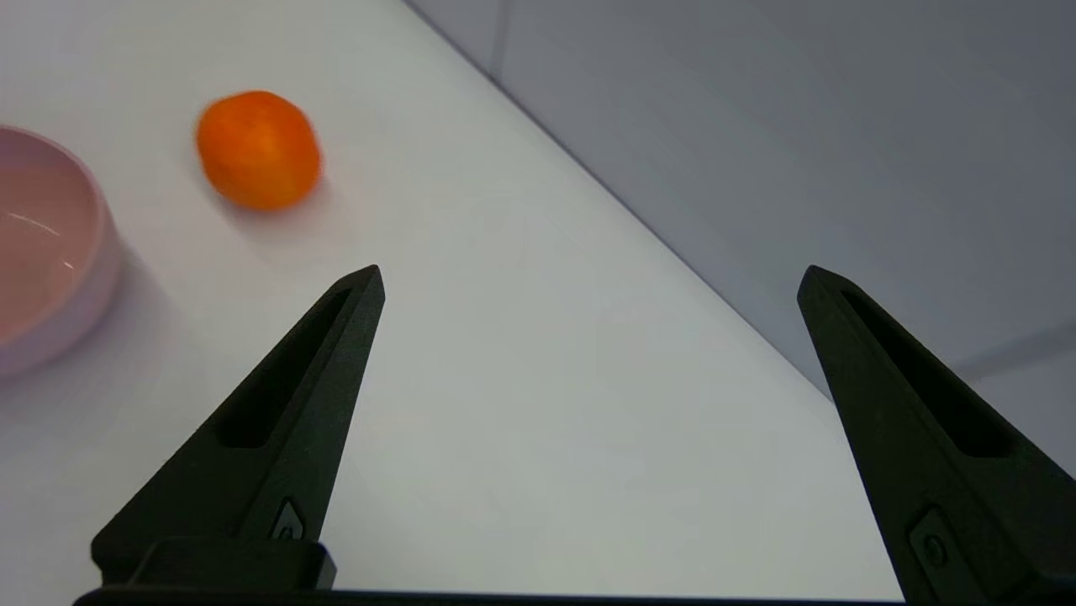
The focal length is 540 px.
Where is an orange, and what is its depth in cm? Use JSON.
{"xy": [260, 149], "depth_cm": 34.7}
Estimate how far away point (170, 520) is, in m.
0.067
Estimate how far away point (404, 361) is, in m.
0.367
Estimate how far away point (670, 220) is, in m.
0.436
